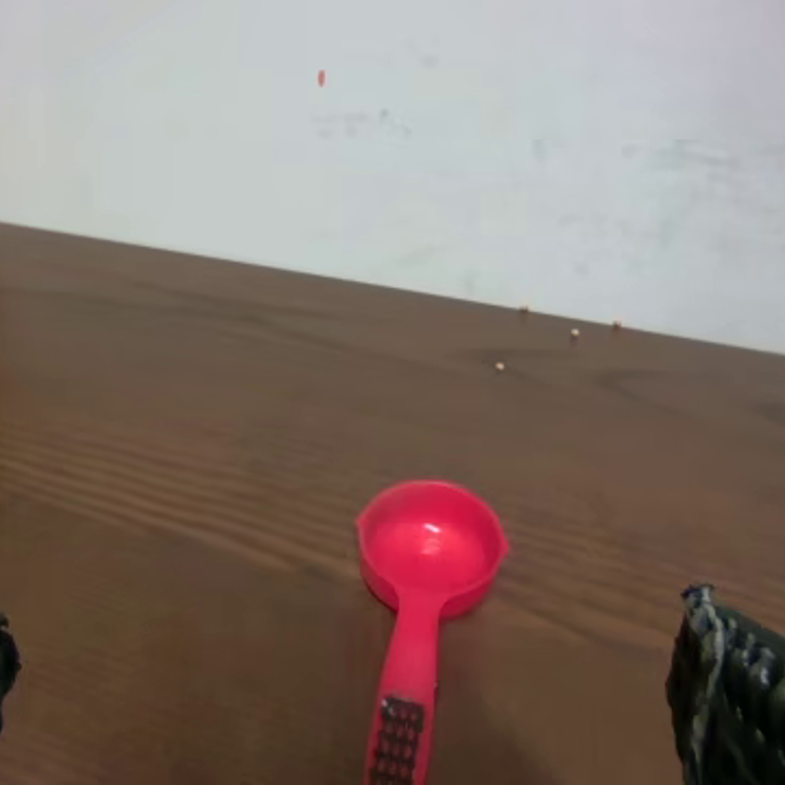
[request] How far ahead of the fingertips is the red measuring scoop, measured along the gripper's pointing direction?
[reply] That'd be 7.6 in.
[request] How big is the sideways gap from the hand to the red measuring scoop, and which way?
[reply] Roughly 1.4 in right.
